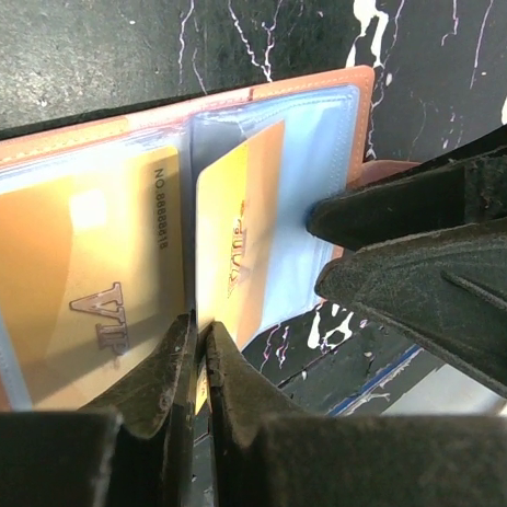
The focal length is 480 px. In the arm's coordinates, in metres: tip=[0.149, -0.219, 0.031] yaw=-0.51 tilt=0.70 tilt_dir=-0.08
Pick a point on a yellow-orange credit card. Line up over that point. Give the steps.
Yellow-orange credit card: pixel (240, 181)
Spot straight below the gripper: (178, 305)
Offset right in the picture: about 0.020 m
Offset up in the picture: about 0.041 m
Picture right, in the arm's axes = (cos(yaw), sin(yaw)) = (cos(-0.51), sin(-0.51)) = (0.873, -0.488)
Picture up, in the arm's axes = (-sin(yaw), cos(yaw)) = (0.488, 0.873)
Move = offset right * picture right + offset up * picture up = 0.020 * (0.873, -0.488) + 0.041 * (0.488, 0.873) = (0.037, 0.026) m
Goal = tip + move = (0.149, -0.219) + (0.037, 0.026) = (0.186, -0.193) m
Distance to move = sqrt(0.037^2 + 0.026^2) = 0.045 m
Lined up to begin with (within 0.02 m)? 0.045 >= 0.02, so no
